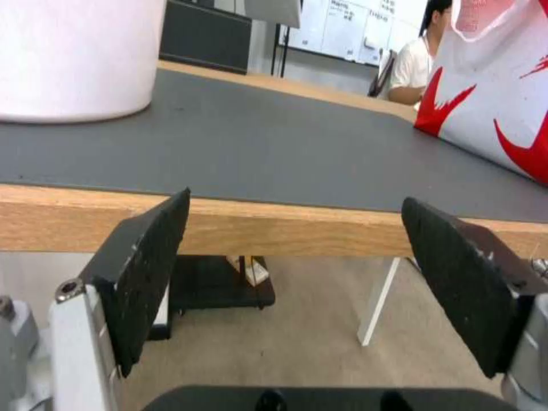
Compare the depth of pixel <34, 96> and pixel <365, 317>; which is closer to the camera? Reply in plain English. Pretty sure it's pixel <34, 96>.
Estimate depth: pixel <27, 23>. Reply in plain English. 18.4 centimetres or so.
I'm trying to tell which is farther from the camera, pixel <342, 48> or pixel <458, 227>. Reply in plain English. Pixel <342, 48>, by depth.
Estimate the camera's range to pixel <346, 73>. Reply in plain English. 317.5 centimetres from the camera.
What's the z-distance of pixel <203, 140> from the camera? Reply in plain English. About 27.2 centimetres.
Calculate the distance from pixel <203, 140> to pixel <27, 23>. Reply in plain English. Estimated: 13.7 centimetres.
